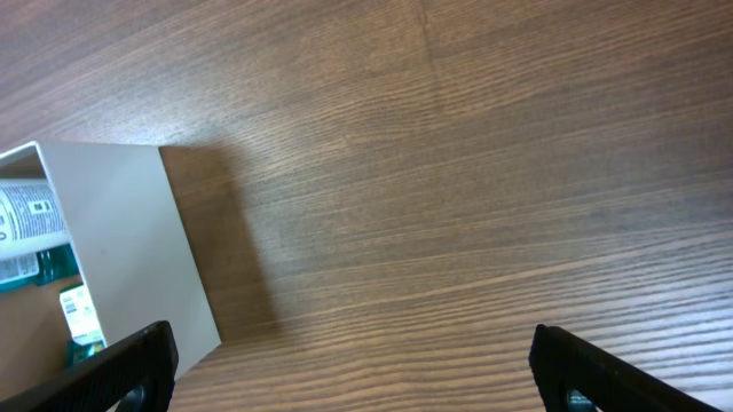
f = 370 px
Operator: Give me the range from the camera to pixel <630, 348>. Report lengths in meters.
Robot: 0.260 m.
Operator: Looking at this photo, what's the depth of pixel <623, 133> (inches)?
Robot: 9.7 in.
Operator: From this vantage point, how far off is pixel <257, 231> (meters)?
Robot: 0.313 m.
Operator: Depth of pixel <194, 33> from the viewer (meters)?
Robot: 0.307 m.
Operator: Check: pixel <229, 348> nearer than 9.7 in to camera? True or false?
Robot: False.
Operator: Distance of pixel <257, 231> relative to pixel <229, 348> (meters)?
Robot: 0.113 m.
